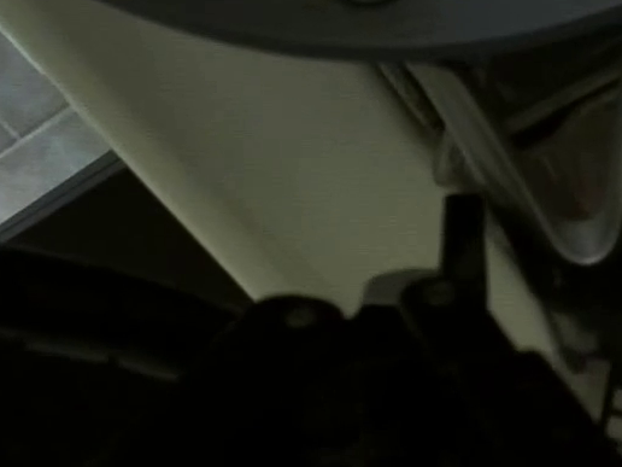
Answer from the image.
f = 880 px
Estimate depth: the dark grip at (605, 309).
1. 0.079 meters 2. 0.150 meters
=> 2. 0.150 meters
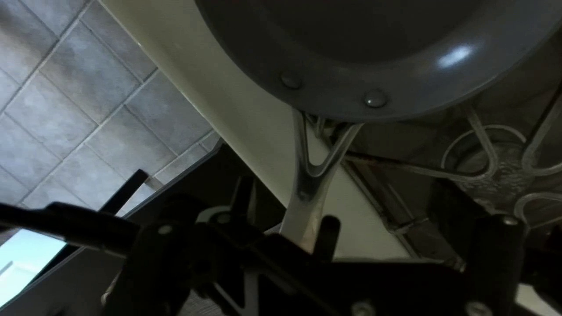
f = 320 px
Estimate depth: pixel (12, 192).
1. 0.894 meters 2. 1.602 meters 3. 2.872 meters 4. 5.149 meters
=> 2. 1.602 meters
